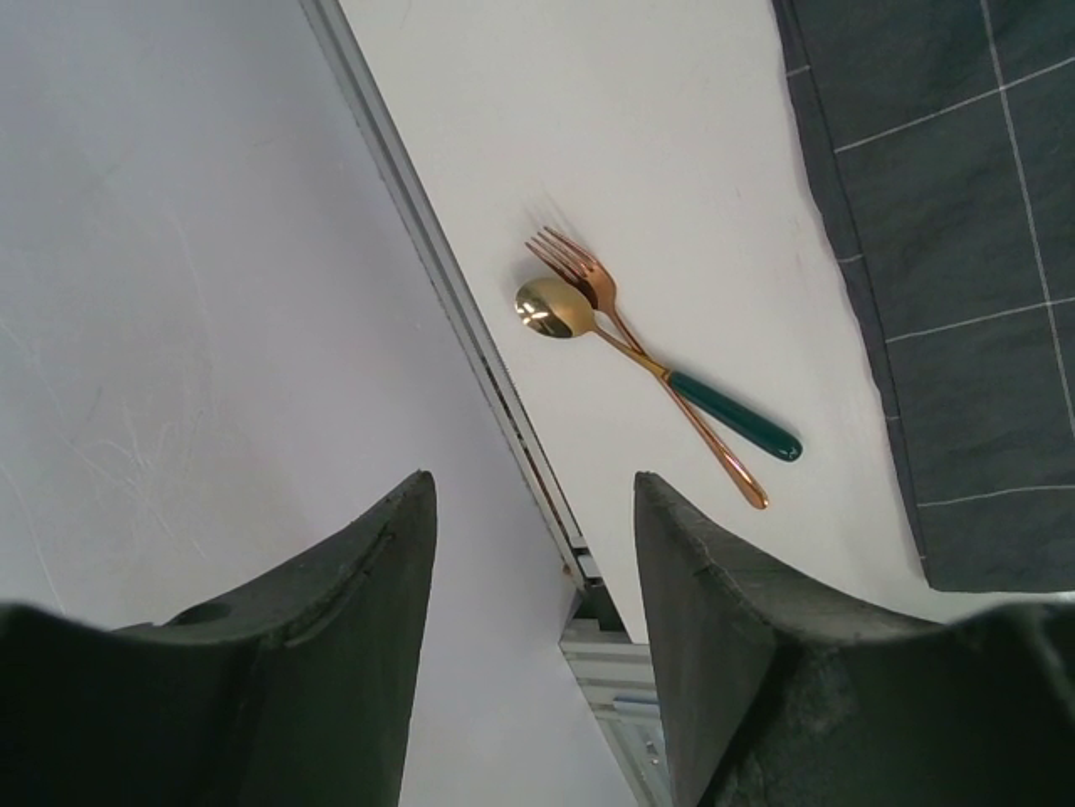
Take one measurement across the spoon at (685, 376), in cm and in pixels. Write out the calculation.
Real span ≈ 17.3 cm
Edges: (520, 290), (786, 430)
Span in the image = √((786 - 520)² + (430 - 290)²) = 301 px
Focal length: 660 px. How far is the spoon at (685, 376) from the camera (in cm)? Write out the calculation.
Depth = focal length × real span / span in the image = 660 × 17.3 / 301 = 37.9 cm
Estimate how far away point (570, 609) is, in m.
0.58
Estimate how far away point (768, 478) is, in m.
0.39
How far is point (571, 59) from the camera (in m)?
0.33
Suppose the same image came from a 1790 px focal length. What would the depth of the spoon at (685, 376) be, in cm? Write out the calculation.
Depth = focal length × real span / span in the image = 1790 × 17.3 / 301 = 102.9 cm
